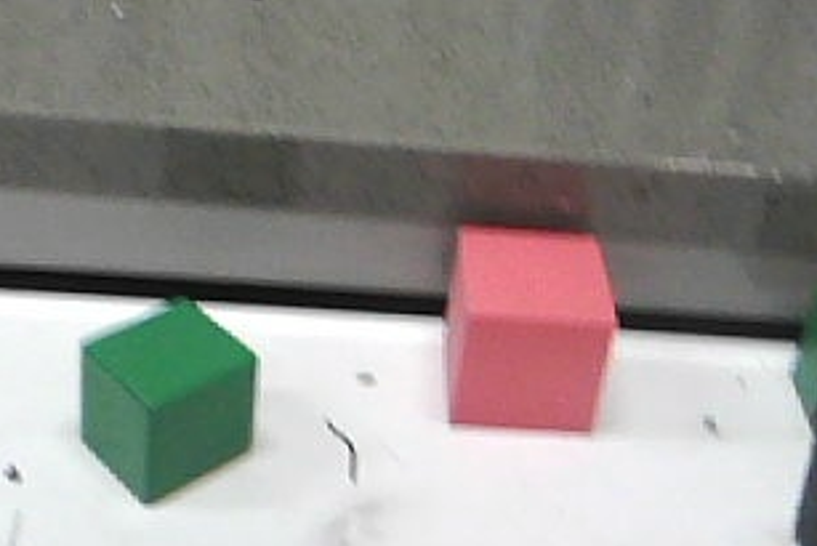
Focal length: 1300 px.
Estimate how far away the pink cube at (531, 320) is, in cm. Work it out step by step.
True span ≈ 8.0 cm
Edge pixels: (525, 427), (537, 233)
Span in pixels = √((537 − 525)² + (427 − 233)²) = 194 px
Depth = focal length × true span ÷ span in pixels = 1300 × 8.0 ÷ 194 = 53.6 cm
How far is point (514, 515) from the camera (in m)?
0.497
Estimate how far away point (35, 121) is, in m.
0.546
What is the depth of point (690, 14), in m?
0.714
